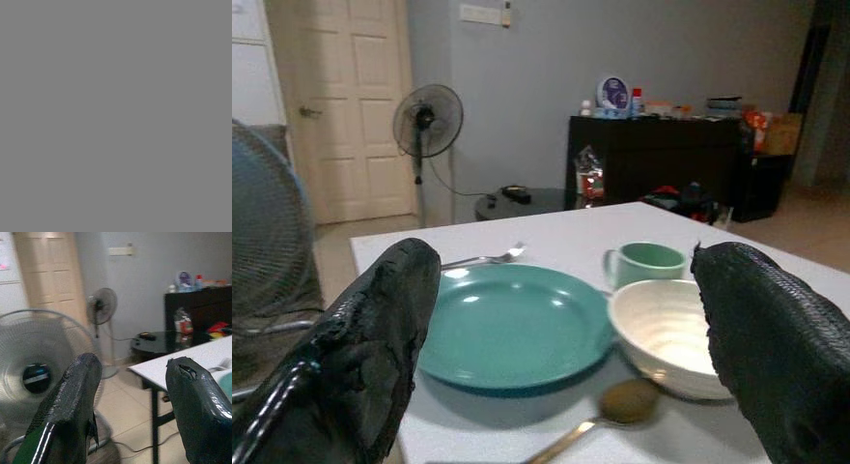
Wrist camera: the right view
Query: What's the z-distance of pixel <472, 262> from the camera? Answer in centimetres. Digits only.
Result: 60.6
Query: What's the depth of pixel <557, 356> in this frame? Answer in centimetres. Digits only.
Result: 38.8
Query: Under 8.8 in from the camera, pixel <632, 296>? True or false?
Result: false
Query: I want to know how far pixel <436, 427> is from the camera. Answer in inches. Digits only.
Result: 12.6
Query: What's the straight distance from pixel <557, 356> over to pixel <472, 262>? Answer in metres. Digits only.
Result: 0.261
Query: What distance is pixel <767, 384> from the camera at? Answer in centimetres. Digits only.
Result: 7.2
